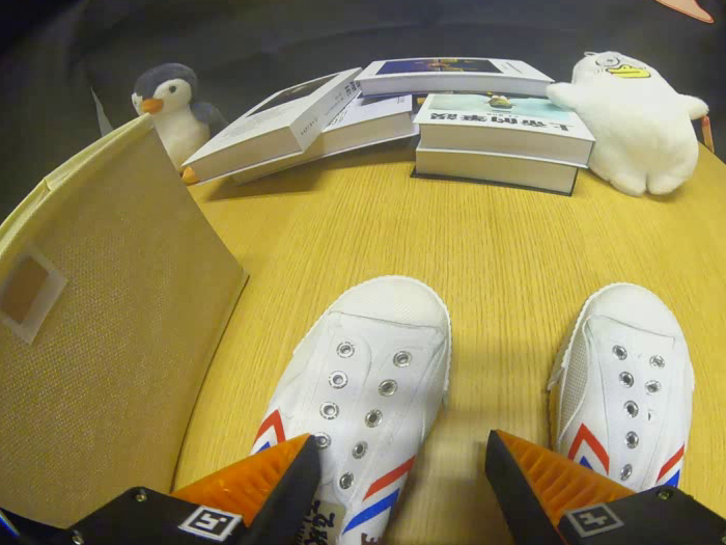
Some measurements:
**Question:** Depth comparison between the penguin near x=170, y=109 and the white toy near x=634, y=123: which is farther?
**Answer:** The penguin.

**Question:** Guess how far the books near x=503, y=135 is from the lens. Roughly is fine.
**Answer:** About 0.26 m.

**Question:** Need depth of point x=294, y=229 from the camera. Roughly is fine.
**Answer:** About 0.33 m.

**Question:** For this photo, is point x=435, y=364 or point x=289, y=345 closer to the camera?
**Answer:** Point x=435, y=364.

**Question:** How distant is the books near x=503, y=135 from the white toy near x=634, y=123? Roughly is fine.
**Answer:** About 0.14 m.

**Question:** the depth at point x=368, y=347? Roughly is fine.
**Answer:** About 0.17 m.

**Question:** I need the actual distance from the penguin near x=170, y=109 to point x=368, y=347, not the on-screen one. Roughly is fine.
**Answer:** About 0.46 m.

